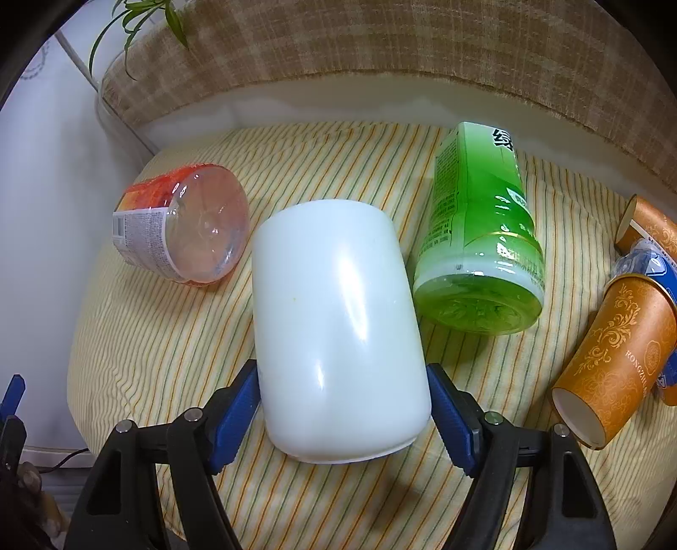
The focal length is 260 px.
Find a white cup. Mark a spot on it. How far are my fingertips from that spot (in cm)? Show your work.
Where the fingertips would meet: pixel (342, 365), depth ≈ 12.9 cm
White cup: pixel (339, 330), depth ≈ 8.4 cm
Ahead = object depth − fingertip depth = 8.4 − 12.9 = -4.5 cm
Right of the fingertips ≈ -0.2 cm
Down from the fingertips ≈ -2.4 cm
Total distance = √(ahead² + right² + down²) = √((-4.5)² + (-0.2)² + (-2.4)²) = 5.1 cm
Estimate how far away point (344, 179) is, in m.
0.192
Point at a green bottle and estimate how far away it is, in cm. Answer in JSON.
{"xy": [478, 250], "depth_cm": 8.8}
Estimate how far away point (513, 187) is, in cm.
10.0
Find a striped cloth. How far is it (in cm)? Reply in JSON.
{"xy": [169, 347], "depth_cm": 17.4}
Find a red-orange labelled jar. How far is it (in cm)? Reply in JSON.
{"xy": [186, 229], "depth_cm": 13.3}
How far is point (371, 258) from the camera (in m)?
0.095
